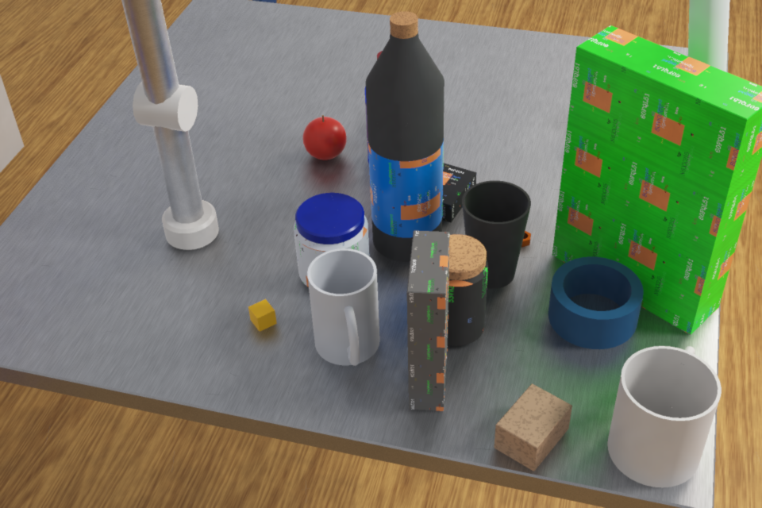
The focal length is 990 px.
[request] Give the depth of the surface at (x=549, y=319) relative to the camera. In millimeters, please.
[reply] 1139 mm
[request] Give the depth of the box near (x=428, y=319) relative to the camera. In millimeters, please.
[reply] 956 mm
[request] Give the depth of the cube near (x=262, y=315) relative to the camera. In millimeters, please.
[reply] 1130 mm
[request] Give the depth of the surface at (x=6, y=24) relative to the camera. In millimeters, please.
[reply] 3360 mm
